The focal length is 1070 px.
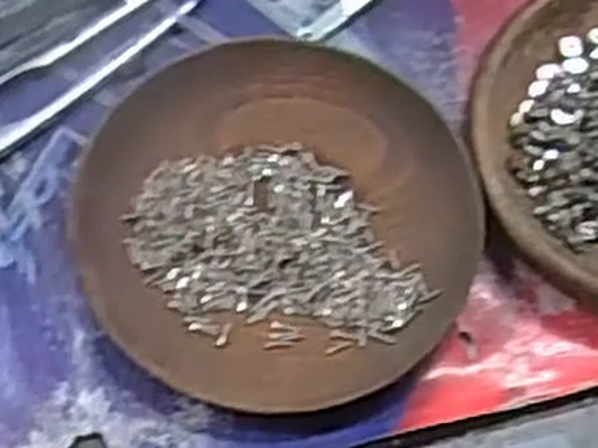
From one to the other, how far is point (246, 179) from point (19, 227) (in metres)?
0.072

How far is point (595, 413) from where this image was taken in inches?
12.37

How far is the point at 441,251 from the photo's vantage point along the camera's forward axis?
0.318 meters

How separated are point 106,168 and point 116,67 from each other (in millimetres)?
42

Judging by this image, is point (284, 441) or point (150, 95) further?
point (150, 95)

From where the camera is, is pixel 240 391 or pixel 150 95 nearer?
pixel 240 391

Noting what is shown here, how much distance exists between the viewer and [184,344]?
12.01 inches

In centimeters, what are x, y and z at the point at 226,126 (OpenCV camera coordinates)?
(-2.3, -3.0, 33.7)

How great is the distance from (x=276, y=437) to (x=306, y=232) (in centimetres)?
6.3

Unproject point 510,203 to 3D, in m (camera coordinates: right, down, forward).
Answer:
(0.062, -0.006, 0.322)

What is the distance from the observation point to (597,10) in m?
0.354

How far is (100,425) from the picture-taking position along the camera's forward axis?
0.301 m

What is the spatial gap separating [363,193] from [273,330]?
0.052 metres

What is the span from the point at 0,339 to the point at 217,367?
66 mm

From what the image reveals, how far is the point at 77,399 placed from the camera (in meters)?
0.304

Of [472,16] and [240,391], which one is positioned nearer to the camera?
[240,391]

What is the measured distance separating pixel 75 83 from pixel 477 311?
0.146m

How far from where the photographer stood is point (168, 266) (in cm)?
31.5

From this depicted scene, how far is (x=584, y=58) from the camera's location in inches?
13.67

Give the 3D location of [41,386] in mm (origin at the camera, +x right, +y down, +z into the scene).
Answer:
(-75, 47, 307)

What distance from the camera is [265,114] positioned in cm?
33.9
